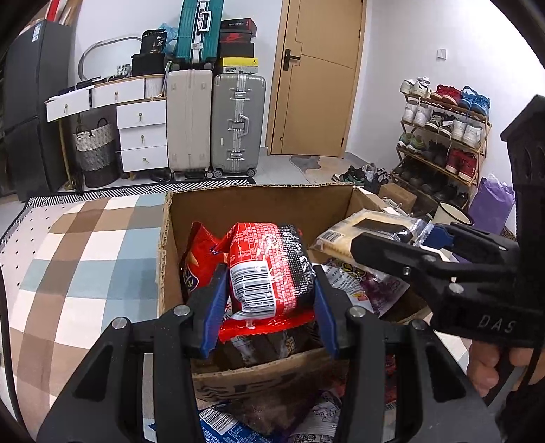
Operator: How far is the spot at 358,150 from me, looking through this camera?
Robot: 265.1 cm from the camera.
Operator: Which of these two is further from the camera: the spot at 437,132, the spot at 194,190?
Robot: The spot at 437,132 is the farther one.
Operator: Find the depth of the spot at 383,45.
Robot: It's about 171.3 cm away.
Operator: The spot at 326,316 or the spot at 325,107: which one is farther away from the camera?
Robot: The spot at 325,107.
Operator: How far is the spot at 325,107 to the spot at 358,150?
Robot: approx 75.0 cm
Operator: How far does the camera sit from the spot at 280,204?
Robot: About 24.2 cm from the camera.
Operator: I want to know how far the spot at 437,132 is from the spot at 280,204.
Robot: My estimate is 164.7 cm.
